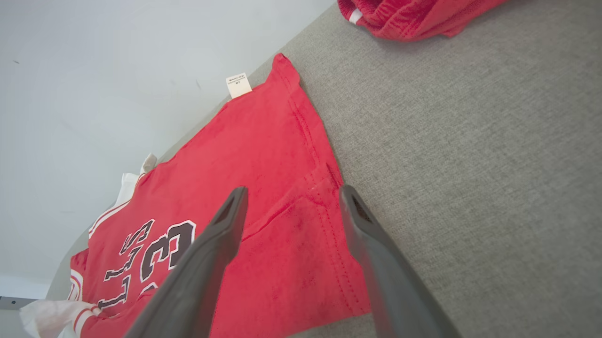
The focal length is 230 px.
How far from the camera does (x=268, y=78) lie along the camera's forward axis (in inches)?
10.80

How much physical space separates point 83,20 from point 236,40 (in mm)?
251

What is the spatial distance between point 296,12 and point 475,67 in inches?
15.35

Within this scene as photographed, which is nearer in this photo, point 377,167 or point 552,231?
point 552,231

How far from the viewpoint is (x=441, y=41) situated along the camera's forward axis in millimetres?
155

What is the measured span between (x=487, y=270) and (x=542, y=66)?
11.3cm

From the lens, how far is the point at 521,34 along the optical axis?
12.7 centimetres

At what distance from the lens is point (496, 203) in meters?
0.103

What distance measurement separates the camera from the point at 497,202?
10.3 centimetres

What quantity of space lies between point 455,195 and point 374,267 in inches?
2.80

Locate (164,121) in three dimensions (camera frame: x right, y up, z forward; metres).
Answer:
(-0.307, 0.146, 0.512)

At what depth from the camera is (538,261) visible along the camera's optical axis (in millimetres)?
89

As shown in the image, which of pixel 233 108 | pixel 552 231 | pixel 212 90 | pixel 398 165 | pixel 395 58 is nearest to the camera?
pixel 552 231

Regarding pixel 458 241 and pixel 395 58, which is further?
pixel 395 58

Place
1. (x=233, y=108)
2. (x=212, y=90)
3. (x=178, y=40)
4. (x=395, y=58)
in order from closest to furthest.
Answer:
(x=395, y=58) → (x=233, y=108) → (x=178, y=40) → (x=212, y=90)

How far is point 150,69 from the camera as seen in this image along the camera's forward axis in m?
0.432

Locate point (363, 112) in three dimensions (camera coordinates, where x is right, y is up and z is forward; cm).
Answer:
(4.5, 5.3, 16.5)

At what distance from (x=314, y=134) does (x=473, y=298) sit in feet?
0.444

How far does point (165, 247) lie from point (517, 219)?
0.267 meters

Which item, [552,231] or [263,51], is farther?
[263,51]

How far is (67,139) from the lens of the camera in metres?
0.490

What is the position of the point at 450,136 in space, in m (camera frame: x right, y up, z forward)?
(0.083, 0.028, 0.126)

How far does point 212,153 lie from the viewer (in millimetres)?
270
